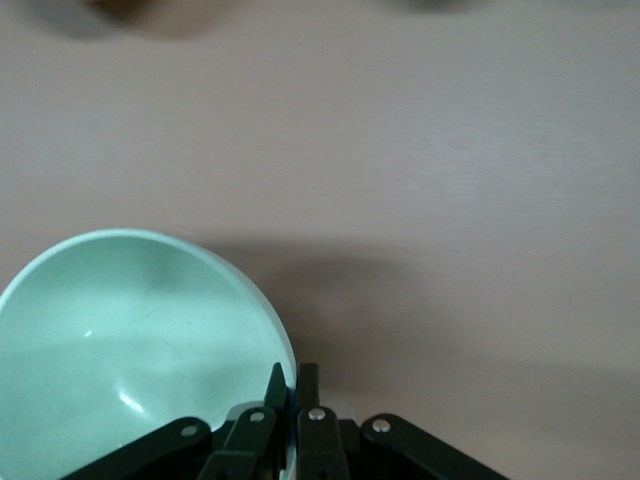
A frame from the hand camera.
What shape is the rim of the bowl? The rim is round.
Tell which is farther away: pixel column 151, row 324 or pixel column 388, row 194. pixel column 388, row 194
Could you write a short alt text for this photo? A black gripper holds the rim of a pale mint-green bowl above a plain greyish surface.
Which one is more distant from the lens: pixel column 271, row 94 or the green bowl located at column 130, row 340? pixel column 271, row 94
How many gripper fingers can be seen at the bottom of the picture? There are two gripper fingers.
